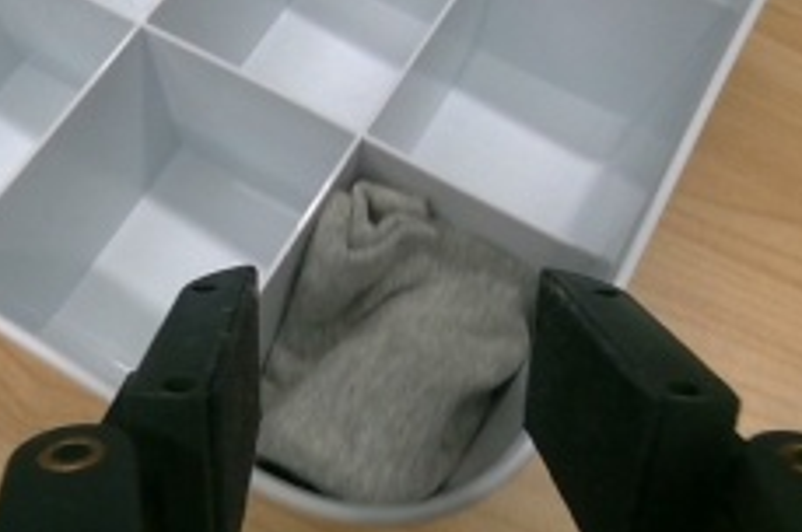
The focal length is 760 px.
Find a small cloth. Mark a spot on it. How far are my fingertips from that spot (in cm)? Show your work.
Where the fingertips would meet: at (395, 348), depth ~ 11.2 cm
Small cloth: at (401, 344), depth ~ 17.5 cm
Ahead = object depth - fingertip depth = 17.5 - 11.2 = 6.3 cm
Right of the fingertips ~ 0.6 cm
Down from the fingertips ~ 0.3 cm
Total distance = sqrt(ahead**2 + right**2 + down**2) = sqrt(6.3**2 + 0.6**2 + 0.3**2) = 6.3 cm
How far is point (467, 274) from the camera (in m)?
0.181
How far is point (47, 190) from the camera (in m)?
0.183
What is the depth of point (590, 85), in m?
0.234
